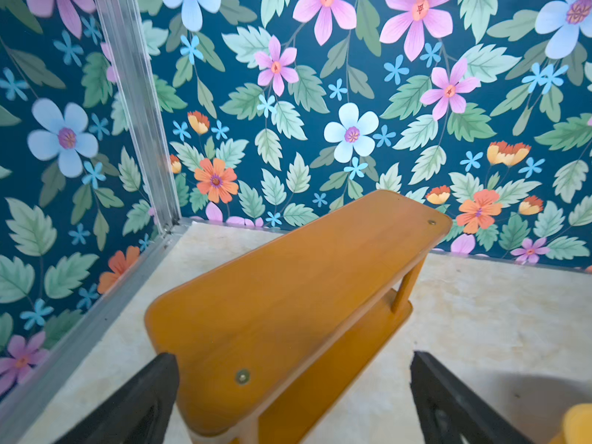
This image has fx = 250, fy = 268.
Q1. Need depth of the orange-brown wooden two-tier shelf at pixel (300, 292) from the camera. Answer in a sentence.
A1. The orange-brown wooden two-tier shelf at pixel (300, 292) sits 18.1cm from the camera.

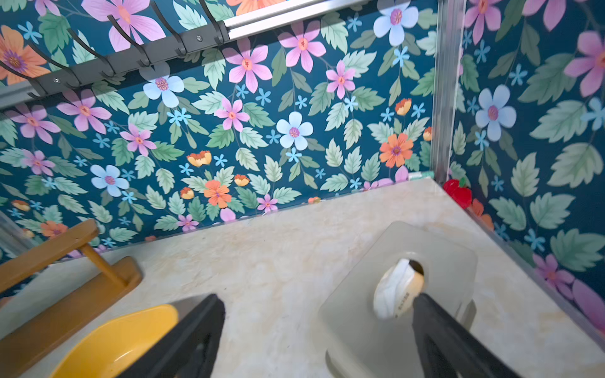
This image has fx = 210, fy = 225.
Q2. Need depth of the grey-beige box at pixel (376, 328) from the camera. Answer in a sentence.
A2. The grey-beige box at pixel (376, 328) sits 20.8cm from the camera.

